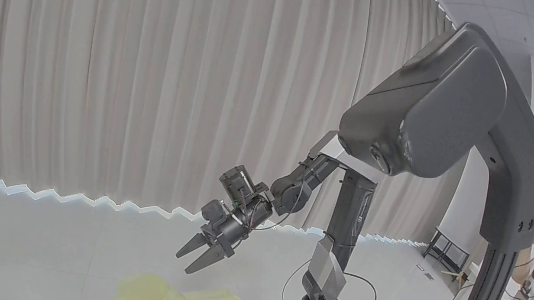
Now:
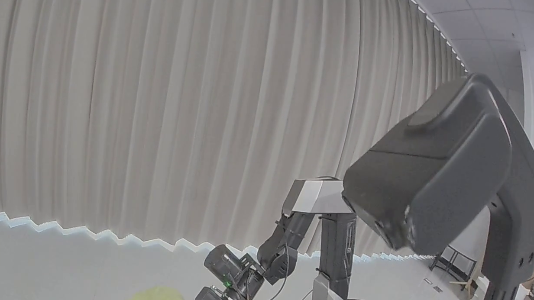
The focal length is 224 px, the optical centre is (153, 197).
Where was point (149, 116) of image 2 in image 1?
[148, 82]
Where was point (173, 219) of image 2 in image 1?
[171, 187]
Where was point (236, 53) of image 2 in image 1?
[240, 21]
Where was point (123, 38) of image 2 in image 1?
[124, 1]
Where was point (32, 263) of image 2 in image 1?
[29, 229]
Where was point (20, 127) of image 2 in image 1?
[17, 93]
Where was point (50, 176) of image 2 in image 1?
[48, 143]
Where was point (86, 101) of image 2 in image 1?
[85, 66]
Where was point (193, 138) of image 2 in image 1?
[193, 105]
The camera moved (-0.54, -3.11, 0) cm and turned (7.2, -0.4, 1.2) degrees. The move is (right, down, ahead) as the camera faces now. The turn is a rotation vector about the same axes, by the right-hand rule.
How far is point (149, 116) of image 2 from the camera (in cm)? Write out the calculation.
Same point in image 1: (148, 82)
Lens distortion: too large to triangulate
Depth ≈ 135.2 cm
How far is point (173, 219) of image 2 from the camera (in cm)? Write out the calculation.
Same point in image 1: (171, 187)
Lens distortion: small
Corrected for the turn = (171, 187) rotated by (-7.2, 0.4, -1.2) degrees = (173, 215)
Parallax in y = 215 − 219 = -4 px, too small to triangulate
Depth ≈ 157.4 cm
